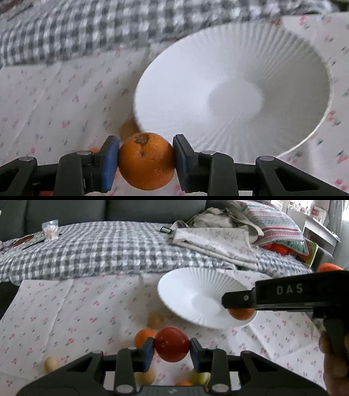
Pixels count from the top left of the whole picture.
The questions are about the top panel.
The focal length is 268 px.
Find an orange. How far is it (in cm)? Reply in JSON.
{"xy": [146, 161], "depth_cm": 12.2}
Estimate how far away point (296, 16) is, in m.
0.329
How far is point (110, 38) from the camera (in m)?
0.464
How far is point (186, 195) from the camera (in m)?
0.230
